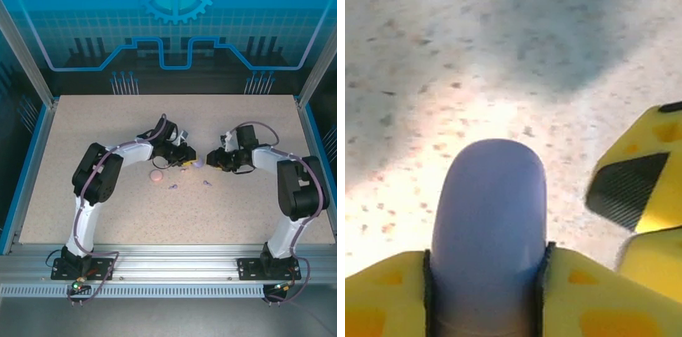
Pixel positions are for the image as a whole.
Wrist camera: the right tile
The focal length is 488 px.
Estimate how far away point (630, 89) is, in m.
0.26
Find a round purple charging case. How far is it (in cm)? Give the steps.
Position in the image: (486, 255)
Edges: (430, 259), (536, 272)
Apparent size = √((536 - 430)² + (272 - 259)²) = 107 px
Real size ≈ 1.7 cm
Depth = focal length · real size / apparent size = 488 · 1.7 / 107 = 7.8 cm
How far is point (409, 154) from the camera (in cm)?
13.8
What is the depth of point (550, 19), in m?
0.18
